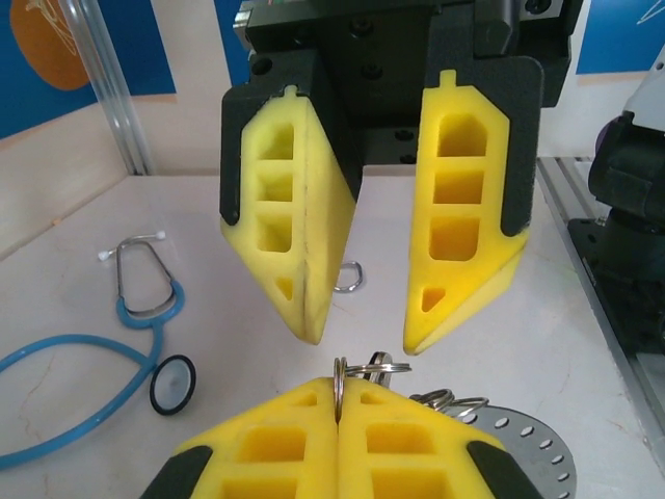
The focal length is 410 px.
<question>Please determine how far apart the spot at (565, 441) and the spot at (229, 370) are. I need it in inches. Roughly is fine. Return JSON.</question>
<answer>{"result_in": 10}</answer>
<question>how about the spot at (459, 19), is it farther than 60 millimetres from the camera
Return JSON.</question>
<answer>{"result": true}</answer>
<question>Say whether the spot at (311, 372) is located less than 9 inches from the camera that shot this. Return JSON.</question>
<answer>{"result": false}</answer>
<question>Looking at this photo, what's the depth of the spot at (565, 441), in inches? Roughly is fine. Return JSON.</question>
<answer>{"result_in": 11}</answer>
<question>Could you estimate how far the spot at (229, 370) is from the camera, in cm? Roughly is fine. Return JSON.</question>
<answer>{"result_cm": 35}</answer>
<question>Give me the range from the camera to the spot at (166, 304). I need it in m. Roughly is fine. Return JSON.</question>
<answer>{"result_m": 0.43}</answer>
